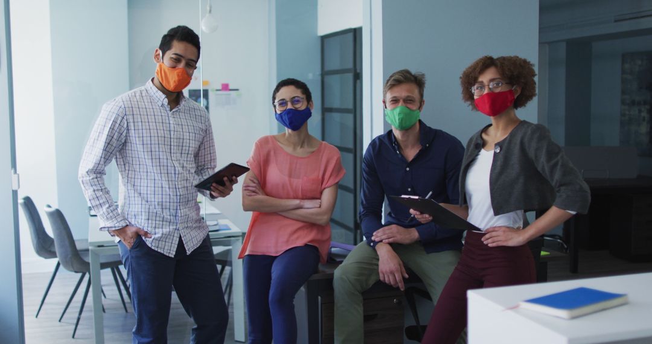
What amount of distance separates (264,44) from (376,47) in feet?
2.22

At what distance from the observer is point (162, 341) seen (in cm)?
253

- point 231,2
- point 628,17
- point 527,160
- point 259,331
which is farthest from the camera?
point 628,17

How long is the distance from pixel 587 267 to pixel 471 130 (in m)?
3.00

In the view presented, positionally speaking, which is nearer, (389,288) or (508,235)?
(508,235)

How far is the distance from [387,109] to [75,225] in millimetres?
1947

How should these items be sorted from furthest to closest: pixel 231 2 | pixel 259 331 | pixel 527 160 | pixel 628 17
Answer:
pixel 628 17
pixel 231 2
pixel 259 331
pixel 527 160

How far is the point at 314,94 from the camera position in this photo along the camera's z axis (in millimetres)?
3662

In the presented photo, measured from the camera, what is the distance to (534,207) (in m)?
2.22

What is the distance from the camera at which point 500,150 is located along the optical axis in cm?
225

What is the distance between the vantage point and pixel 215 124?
3.63m

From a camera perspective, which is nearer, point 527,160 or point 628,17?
point 527,160

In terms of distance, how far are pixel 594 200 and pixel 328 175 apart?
4464 mm

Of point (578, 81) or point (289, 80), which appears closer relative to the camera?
point (289, 80)

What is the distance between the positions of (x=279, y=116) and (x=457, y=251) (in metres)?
1.05

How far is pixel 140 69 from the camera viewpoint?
3502 millimetres

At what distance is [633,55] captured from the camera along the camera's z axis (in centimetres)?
672

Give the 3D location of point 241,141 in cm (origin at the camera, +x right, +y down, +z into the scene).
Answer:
(-50, -18, 365)

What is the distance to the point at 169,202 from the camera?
8.20 ft

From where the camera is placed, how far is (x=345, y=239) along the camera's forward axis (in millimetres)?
3832

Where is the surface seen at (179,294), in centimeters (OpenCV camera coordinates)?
(-64, 53, 267)

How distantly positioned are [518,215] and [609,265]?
13.5ft

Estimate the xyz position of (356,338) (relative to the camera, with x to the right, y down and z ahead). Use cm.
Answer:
(14, 74, 272)
